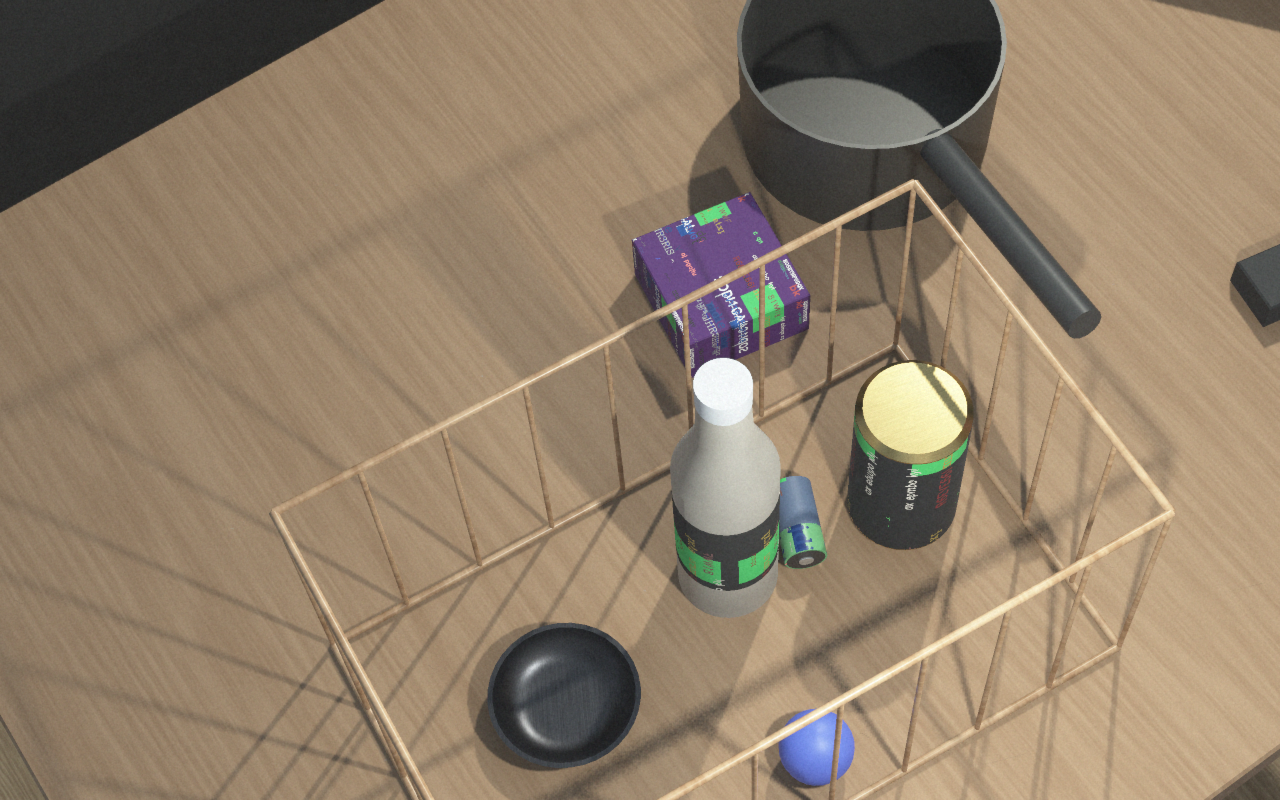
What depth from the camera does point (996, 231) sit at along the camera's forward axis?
125.3 centimetres

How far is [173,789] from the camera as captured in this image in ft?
4.010

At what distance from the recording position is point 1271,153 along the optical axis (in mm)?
1398

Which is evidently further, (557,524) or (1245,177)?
(1245,177)

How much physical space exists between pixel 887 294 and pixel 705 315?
130 millimetres

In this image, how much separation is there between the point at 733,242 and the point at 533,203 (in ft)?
0.498

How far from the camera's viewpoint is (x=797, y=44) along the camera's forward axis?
1.451 m

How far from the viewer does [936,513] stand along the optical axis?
1233 mm

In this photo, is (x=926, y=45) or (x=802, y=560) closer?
(x=802, y=560)

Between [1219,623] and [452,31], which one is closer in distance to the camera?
[1219,623]

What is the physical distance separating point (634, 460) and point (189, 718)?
308mm

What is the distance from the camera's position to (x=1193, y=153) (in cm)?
140.1

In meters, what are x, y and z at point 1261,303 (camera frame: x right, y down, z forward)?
(0.388, -0.060, 1.323)

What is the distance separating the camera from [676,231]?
1340 millimetres

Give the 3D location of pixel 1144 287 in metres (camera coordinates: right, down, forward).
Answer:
(0.322, -0.072, 1.353)

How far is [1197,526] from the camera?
4.171 feet

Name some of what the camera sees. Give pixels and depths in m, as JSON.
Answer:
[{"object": "box", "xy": [709, 257], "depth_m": 1.329}, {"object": "bowl", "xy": [564, 695], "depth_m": 1.234}]

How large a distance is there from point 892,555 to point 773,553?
9.5cm
